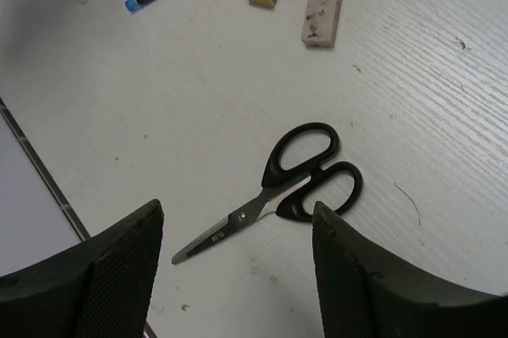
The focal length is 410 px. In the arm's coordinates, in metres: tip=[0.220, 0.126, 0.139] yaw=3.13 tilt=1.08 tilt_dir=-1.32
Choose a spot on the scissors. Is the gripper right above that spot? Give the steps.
Scissors: pixel (285, 185)
Spot straight below the gripper: (331, 215)
Offset right in the image ≈ -0.029 m
Offset up in the image ≈ 0.020 m
Image right, in the arm's axes = (cos(yaw), sin(yaw)) = (cos(3.13), sin(3.13)) = (-1.000, 0.012)
Image up, in the arm's axes = (-sin(yaw), cos(yaw)) = (-0.012, -1.000)
Move = offset right · image right + offset up · image up = -0.029 · (-1.000, 0.012) + 0.020 · (-0.012, -1.000) = (0.029, -0.020) m
Target = tip + move = (0.220, 0.126) + (0.029, -0.020) = (0.249, 0.106) m
Distance to move = √(0.029² + (-0.020)²) = 0.035 m
Lined up (within 0.02 m)? 0.035 ≥ 0.02, so no
